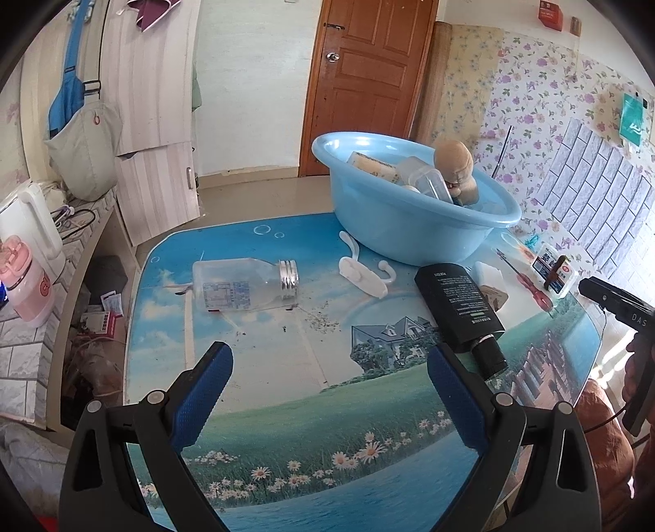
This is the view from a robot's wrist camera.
In this picture, how far from the camera is pixel x=400, y=71? Answer in centimetres.

130.5

closer one? pixel x=328, y=402 / pixel x=303, y=484

pixel x=303, y=484

What depth would a depth sensor at the camera report for pixel x=308, y=152? Answer in centimetres.

157.0

For the log: distance between pixel x=308, y=152 and pixel x=459, y=325? Answer in centimetres.

166.2

How far is pixel x=303, y=484 located from pixel x=222, y=246? Answer in centimetres.

22.6

